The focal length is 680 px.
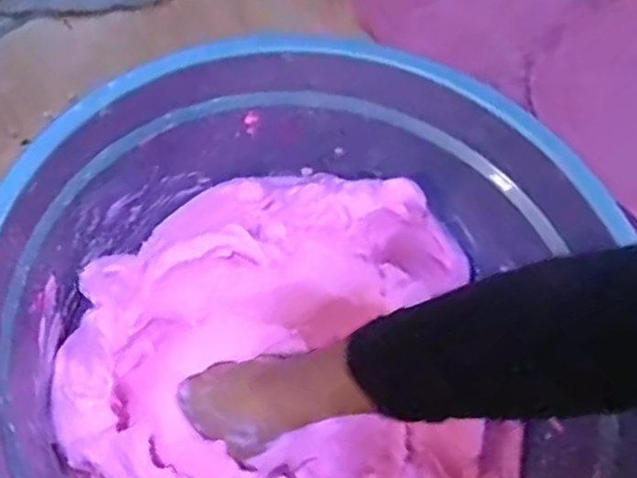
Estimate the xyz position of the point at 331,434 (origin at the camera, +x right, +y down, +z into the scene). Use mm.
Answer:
(8, 136, 466)

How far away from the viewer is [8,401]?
37.7cm

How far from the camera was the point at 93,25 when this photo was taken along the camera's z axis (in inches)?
26.31

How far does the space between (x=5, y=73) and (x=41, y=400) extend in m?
0.35

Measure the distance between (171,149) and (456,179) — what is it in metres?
0.21

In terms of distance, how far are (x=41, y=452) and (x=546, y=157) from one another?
0.38 metres

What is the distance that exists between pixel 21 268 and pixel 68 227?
5.5 centimetres

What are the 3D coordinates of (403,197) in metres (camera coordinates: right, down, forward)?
(0.057, -0.027, 0.508)

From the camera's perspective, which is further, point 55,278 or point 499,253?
point 499,253

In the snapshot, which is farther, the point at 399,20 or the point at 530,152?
the point at 399,20

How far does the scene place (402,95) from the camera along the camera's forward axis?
1.637 feet

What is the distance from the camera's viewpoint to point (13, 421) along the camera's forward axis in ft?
1.24

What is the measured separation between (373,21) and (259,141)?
9.49 inches

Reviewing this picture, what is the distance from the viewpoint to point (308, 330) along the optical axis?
48.3 cm

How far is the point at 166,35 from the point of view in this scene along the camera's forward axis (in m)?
0.68

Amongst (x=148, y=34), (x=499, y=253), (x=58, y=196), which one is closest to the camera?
(x=58, y=196)

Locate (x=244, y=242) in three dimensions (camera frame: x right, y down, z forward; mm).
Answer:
(-56, 4, 502)

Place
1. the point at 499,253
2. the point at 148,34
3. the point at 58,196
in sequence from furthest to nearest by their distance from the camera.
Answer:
the point at 148,34
the point at 499,253
the point at 58,196

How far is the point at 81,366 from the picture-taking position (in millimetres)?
465

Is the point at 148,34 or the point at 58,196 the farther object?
the point at 148,34

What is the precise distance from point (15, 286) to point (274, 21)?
0.41 metres

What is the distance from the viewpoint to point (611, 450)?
41.7 cm

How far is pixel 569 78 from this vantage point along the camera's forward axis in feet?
2.38
